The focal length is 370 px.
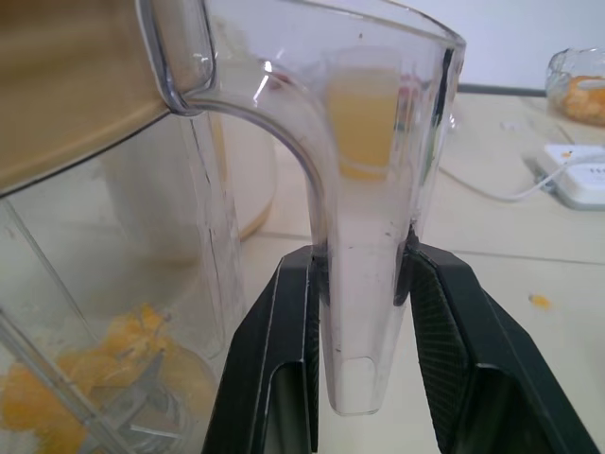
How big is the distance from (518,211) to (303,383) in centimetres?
34.6

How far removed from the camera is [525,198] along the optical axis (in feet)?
1.180

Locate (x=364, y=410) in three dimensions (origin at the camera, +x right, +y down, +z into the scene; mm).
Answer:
(21, 59, 122)

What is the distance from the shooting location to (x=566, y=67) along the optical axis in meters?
0.545

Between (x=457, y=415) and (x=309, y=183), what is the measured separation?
0.165 ft

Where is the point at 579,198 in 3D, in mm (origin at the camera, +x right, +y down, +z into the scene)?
(259, -29, 347)

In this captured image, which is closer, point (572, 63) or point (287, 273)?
point (287, 273)

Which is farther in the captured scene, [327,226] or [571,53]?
[571,53]

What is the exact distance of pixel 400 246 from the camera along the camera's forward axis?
8.6 cm

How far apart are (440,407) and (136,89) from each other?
0.268 feet

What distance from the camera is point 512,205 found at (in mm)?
349

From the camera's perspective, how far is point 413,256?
8.4 cm

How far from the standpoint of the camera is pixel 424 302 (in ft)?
0.252

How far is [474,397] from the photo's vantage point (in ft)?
0.199

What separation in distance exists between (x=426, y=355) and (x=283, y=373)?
3.3 centimetres

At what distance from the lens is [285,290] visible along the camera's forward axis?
7.2cm

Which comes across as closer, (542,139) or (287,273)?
(287,273)
